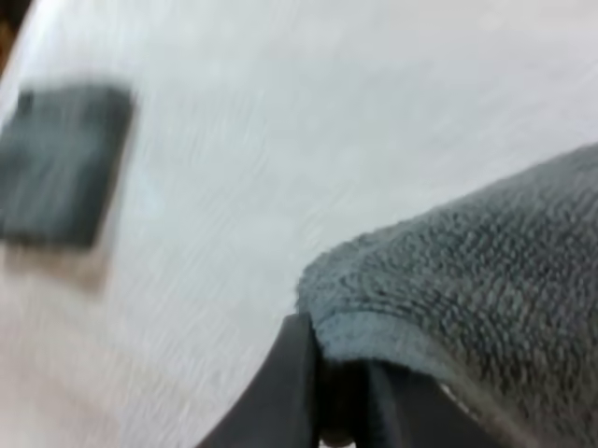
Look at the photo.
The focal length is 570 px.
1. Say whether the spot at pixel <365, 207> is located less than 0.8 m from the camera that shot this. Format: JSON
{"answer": true}
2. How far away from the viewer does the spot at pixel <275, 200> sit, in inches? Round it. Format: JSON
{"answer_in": 14}
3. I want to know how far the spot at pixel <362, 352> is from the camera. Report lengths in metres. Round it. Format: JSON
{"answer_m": 0.09}
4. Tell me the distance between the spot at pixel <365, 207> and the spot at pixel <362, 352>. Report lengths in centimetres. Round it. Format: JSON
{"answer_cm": 24}
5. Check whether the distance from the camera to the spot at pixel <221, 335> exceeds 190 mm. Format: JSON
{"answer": true}
